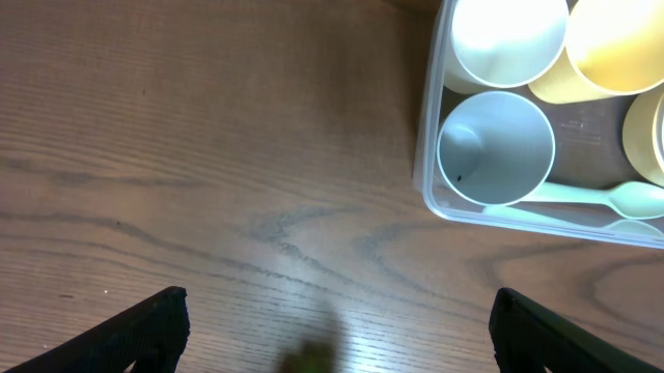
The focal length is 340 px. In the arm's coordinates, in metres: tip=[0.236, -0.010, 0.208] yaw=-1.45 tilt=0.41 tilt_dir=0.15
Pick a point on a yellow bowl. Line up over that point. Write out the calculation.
Yellow bowl: pixel (641, 130)
Going straight down, the gripper lands at: (336, 213)
Error right in the image ~ 0.248 m
Error up in the image ~ 0.075 m
Image right, in the arm's axes = (cos(yaw), sin(yaw)) = (cos(-1.45), sin(-1.45)) = (0.121, -0.993)
Image up, in the arm's axes = (-sin(yaw), cos(yaw)) = (0.993, 0.121)
Move = error right * image right + error up * image up = 0.248 * (0.121, -0.993) + 0.075 * (0.993, 0.121) = (0.104, -0.237) m
New position = tip + move = (0.236, -0.010) + (0.104, -0.237) = (0.340, -0.247) m
Length of the move = sqrt(0.104**2 + (-0.237)**2) = 0.259 m
Already lined up (within 0.02 m)? 0.259 >= 0.02, so no
